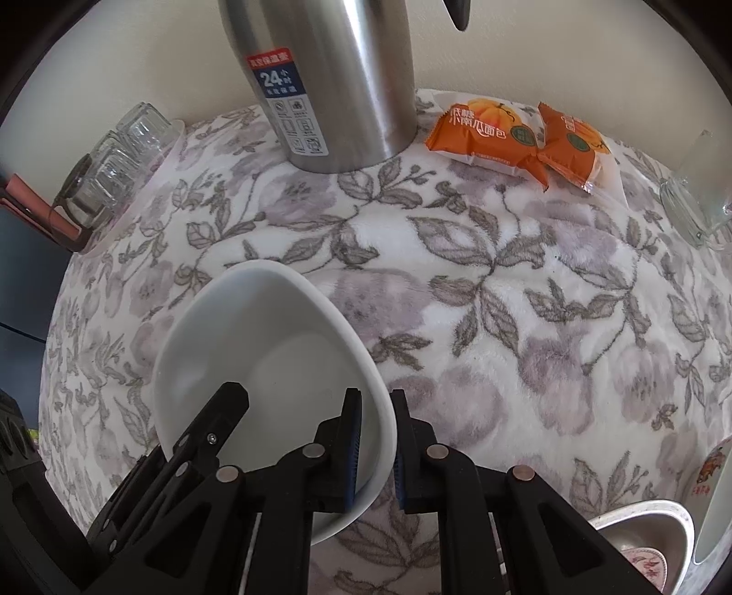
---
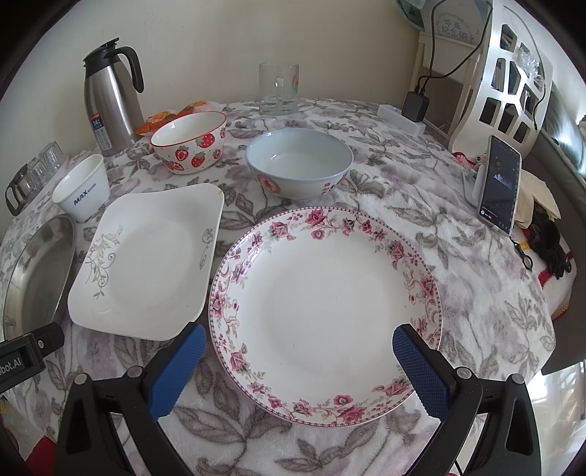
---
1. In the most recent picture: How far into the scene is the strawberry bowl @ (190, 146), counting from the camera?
around 23.1 centimetres
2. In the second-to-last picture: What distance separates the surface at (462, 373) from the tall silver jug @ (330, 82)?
around 19.6 centimetres
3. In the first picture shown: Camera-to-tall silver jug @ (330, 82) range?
around 12.7 centimetres
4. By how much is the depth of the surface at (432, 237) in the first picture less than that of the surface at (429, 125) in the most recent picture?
28.6 centimetres
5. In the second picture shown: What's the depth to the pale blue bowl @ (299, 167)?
around 25.0 centimetres
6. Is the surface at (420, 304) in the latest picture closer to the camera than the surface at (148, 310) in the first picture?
yes
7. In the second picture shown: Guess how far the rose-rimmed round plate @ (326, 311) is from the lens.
around 17.8 centimetres
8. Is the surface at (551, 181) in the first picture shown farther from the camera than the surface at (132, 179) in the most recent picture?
no
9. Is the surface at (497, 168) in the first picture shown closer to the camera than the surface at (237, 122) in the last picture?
yes
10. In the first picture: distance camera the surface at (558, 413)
around 13.3 centimetres
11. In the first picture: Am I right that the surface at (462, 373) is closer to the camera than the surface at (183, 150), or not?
yes
